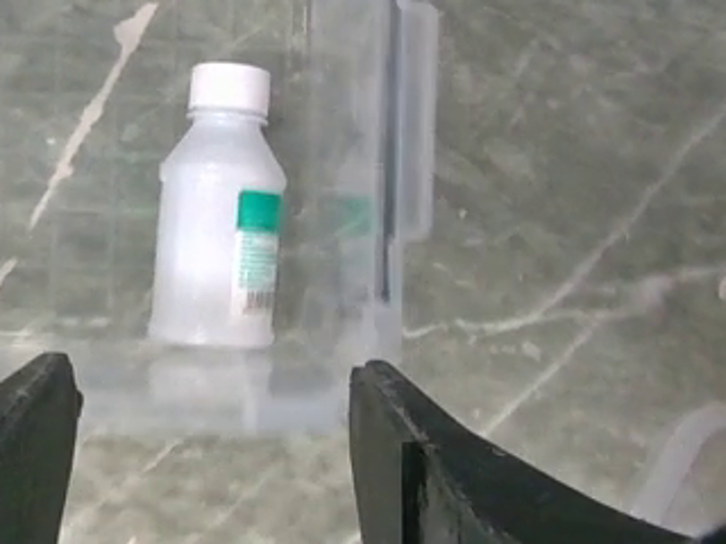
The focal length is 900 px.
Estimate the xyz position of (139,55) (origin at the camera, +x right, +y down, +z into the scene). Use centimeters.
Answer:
(-8.7, -8.4, 33.8)

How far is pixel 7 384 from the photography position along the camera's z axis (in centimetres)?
12.4

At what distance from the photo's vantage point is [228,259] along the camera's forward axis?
0.303 m

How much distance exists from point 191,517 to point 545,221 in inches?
7.28

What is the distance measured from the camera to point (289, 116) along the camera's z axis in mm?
350

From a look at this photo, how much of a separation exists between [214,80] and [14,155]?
0.087m

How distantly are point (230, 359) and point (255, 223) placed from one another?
4.8 centimetres

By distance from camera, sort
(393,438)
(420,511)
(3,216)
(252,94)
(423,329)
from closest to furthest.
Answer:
(420,511), (393,438), (252,94), (3,216), (423,329)

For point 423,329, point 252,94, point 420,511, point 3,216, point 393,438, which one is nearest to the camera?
point 420,511

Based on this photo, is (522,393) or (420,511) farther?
(522,393)

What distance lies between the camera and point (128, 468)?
34.2 cm

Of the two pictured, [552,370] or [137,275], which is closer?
[137,275]

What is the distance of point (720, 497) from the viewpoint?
390mm

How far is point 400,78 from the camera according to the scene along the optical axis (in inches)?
9.28

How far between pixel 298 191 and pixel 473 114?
0.077 m

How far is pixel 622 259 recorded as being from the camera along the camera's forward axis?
379 mm

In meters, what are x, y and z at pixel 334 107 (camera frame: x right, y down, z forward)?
(-0.012, -0.065, 0.354)

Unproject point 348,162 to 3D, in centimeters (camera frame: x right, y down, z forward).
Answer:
(-0.6, -4.2, 34.3)

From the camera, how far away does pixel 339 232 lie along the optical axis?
35.6cm

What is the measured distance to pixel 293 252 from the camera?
352 mm

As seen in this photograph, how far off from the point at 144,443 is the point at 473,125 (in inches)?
7.15

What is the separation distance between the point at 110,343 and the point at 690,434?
0.240 metres

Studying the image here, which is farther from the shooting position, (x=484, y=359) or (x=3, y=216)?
(x=484, y=359)
